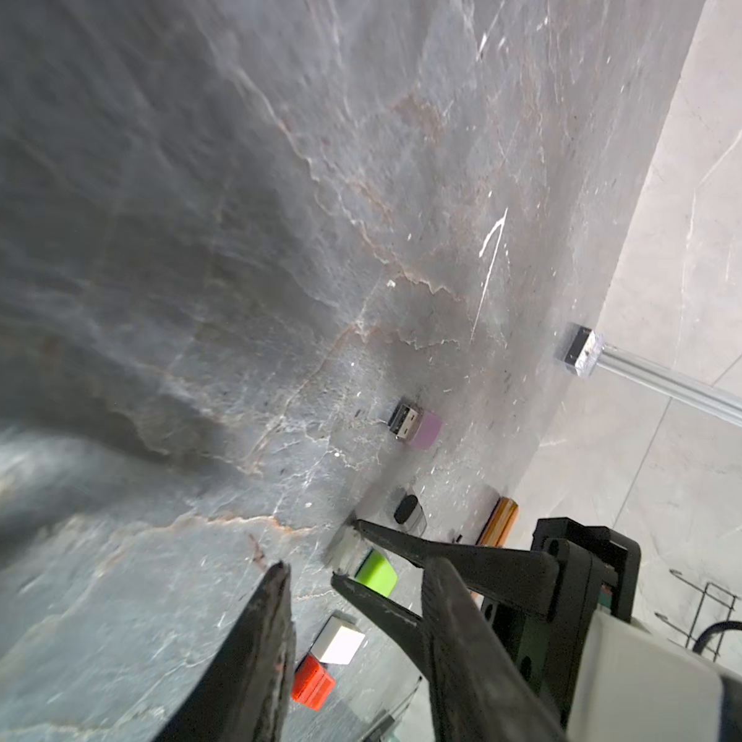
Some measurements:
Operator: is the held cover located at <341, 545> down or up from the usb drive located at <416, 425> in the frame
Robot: down
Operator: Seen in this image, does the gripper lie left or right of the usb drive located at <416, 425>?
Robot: left
